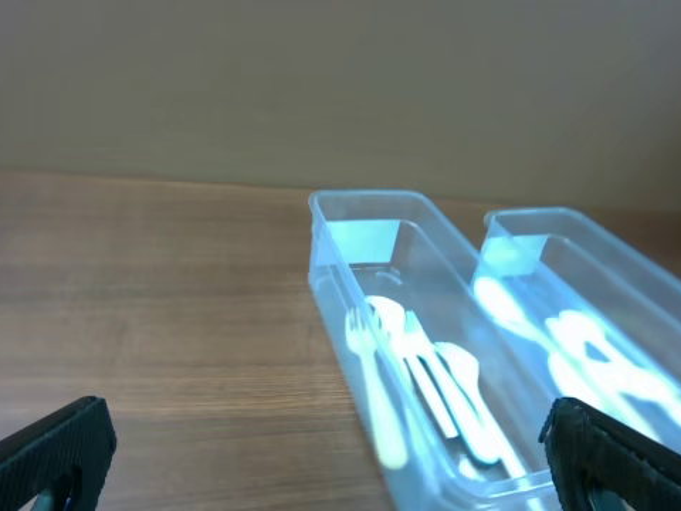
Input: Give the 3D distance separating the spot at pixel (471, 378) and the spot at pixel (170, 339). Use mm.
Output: 271 mm
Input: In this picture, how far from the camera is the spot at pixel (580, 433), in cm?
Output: 8.3 cm
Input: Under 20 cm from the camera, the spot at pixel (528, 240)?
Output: no
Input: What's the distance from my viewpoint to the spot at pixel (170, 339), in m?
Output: 0.401 m
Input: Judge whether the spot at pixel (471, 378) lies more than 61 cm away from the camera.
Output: no
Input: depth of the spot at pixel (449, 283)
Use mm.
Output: 506 mm
